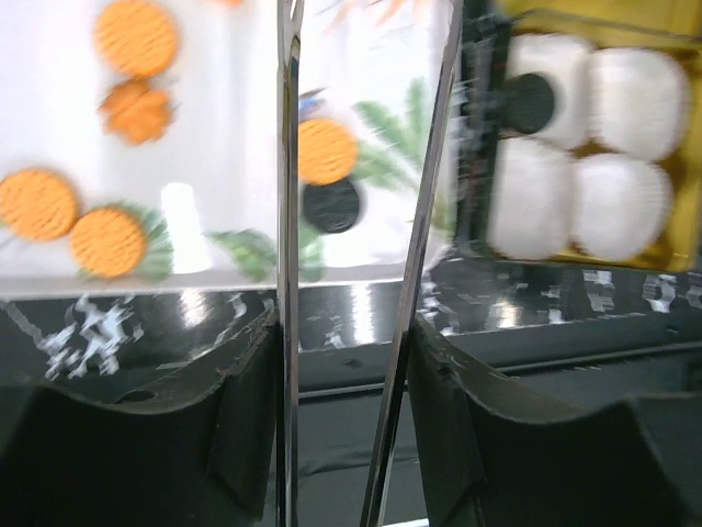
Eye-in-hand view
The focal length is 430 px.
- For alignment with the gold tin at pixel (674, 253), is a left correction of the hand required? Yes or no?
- No
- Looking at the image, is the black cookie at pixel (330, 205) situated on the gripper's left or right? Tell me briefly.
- From what I can see, left.
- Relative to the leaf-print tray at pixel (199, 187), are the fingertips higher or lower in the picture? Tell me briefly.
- In the picture, the fingertips appear lower than the leaf-print tray at pixel (199, 187).
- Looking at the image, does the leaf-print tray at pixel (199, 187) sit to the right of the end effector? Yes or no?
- No
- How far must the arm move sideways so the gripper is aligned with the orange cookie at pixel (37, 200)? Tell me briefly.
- Close to 20.6 centimetres left.
